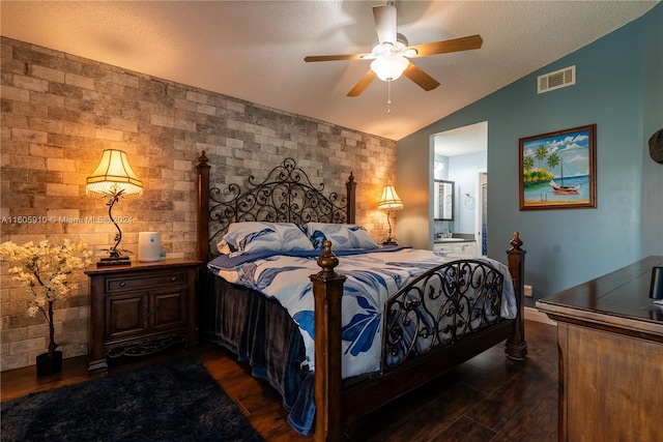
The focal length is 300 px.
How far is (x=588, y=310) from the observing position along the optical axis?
794 mm

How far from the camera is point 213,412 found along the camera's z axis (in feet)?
5.66

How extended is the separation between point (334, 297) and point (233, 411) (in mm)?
1026

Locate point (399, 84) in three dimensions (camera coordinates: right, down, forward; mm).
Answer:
(760, -1533, 3410)

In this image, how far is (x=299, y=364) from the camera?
1533 millimetres

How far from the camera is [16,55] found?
2.28 m

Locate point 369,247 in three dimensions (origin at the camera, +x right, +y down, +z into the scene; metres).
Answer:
(0.42, 0.30, 3.41)

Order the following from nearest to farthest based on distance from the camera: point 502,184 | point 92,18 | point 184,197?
point 92,18, point 184,197, point 502,184

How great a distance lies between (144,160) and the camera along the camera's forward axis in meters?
2.80

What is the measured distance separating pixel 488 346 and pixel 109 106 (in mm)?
3625

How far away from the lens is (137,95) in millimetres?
2771

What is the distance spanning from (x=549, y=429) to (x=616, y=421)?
42.8 inches

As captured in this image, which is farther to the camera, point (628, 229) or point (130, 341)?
point (628, 229)

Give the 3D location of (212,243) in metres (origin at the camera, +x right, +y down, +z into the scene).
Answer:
(-1.24, 0.24, 3.19)

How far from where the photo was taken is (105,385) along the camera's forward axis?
2.00 metres

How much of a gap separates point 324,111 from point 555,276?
3.33 meters

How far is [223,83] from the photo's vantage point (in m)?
3.07

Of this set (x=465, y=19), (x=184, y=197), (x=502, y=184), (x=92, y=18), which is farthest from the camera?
(x=502, y=184)

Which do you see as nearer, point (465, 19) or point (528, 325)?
point (465, 19)

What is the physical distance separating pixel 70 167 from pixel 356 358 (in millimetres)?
2696

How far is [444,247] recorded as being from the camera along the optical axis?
5059 millimetres

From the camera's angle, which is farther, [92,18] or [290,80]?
[290,80]

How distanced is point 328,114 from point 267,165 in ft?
3.55
